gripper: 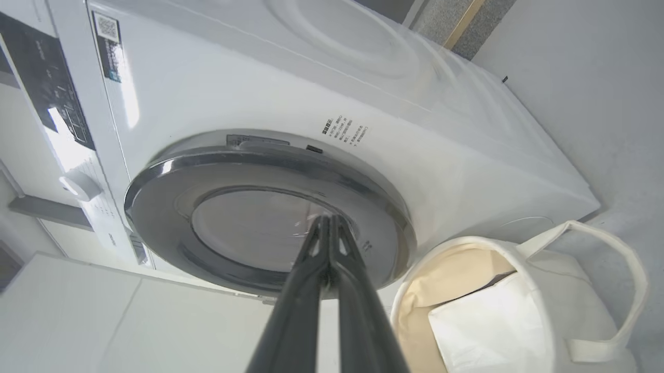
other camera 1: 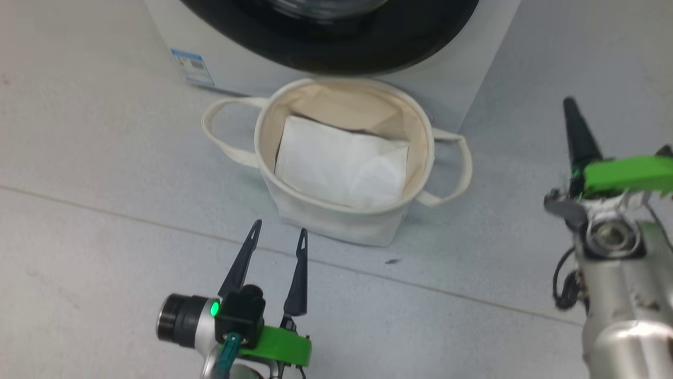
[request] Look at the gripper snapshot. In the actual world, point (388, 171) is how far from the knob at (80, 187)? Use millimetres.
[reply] 491
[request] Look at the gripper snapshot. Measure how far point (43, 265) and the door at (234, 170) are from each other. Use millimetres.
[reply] 1926
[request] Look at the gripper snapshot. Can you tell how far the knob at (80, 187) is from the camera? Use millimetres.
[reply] 406
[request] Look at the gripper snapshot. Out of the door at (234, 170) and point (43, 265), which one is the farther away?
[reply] point (43, 265)
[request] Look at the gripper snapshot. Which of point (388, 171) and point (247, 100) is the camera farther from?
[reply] point (388, 171)
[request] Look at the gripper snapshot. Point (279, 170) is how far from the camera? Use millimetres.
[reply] 296
